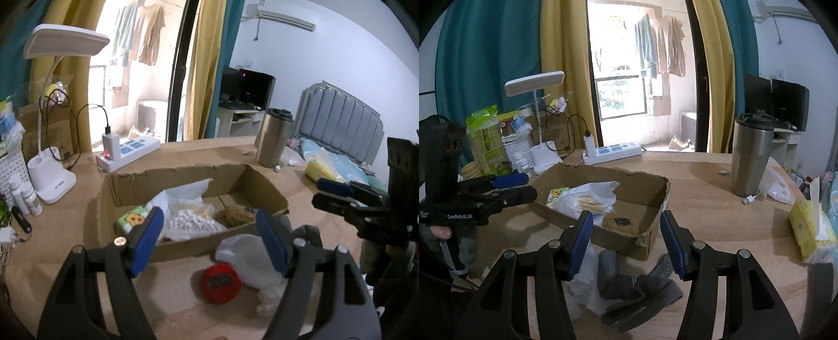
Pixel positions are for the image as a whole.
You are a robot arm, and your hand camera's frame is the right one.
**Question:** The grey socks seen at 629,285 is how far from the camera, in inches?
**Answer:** The camera is 6.0 in from the grey socks seen at 629,285.

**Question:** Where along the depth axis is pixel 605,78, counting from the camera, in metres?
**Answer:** 2.080 m, roughly.

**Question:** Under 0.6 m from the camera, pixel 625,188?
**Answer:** yes

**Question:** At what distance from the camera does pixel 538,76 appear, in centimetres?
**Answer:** Estimated at 29.1 cm.

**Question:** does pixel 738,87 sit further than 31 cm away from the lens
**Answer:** yes

